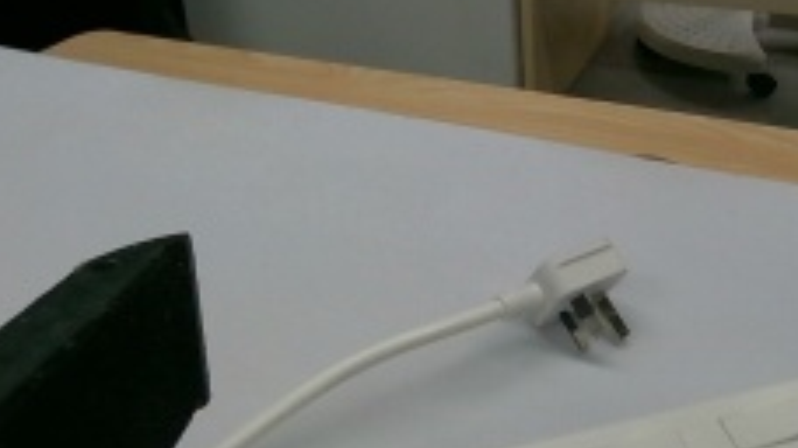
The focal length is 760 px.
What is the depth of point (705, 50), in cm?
178.7
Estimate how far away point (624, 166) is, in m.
0.416
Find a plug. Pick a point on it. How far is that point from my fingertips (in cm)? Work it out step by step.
Where the fingertips would meet: at (542, 254), depth ≈ 11.2 cm
Plug: at (572, 281), depth ≈ 28.9 cm
Forward = object depth - fingertip depth = 28.9 - 11.2 = 17.7 cm
Right of the fingertips ≈ 2.5 cm
Down from the fingertips ≈ 2.1 cm
Distance = √(forward² + right² + down²) = √(17.7² + 2.5² + 2.1²) = 18.0 cm
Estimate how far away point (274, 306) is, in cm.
33.7
